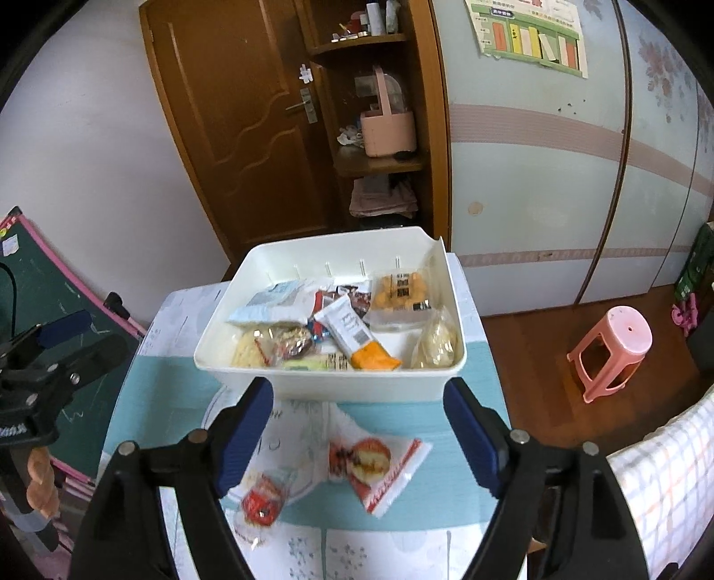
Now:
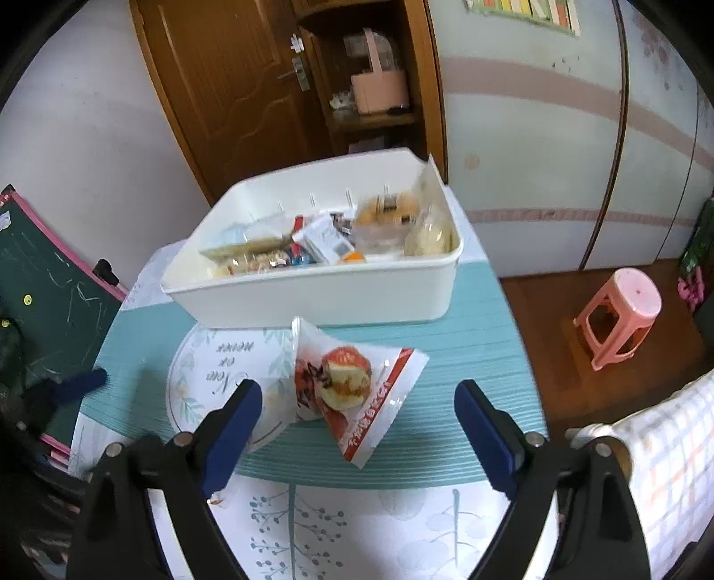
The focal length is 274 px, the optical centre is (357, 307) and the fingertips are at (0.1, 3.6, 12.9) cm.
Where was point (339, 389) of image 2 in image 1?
[366, 468]
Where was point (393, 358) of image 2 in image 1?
[407, 446]
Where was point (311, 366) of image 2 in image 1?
[344, 450]
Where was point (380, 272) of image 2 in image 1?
[397, 378]
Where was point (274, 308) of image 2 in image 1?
[303, 392]
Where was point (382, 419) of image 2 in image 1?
[396, 486]
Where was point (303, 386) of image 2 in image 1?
[336, 462]
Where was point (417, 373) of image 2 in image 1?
[423, 455]
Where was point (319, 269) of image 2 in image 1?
[345, 373]
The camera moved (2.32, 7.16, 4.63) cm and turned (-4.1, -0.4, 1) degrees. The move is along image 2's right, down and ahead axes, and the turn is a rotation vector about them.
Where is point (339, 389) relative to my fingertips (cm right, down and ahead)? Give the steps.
In image 1: (366, 468)
Lens distortion: too large to triangulate
Depth by eye ≈ 17.0 cm
Right of the camera ≈ -1.2 cm
Down from the camera ≈ 5.3 cm
From the fingertips = (right, down, depth) - fingertips = (-1.2, 5.3, 17.0) - (0.1, 3.6, 12.9) = (-1.3, 1.7, 4.1) cm
Between the fingers? no
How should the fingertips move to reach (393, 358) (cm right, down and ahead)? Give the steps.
In image 1: (407, 446)
Lens distortion: too large to triangulate
Depth by eye ≈ 17.1 cm
Right of the camera = (x - centre x) × depth / focal length = (393 - 357) × 17.1 / 274 = 2.2 cm
Down from the camera = (y - centre y) × depth / focal length = (358 - 307) × 17.1 / 274 = 3.2 cm
From the fingertips = (right, down, depth) - fingertips = (2.2, 3.2, 17.1) - (0.1, 3.6, 12.9) = (2.1, -0.4, 4.2) cm
Between the fingers? no
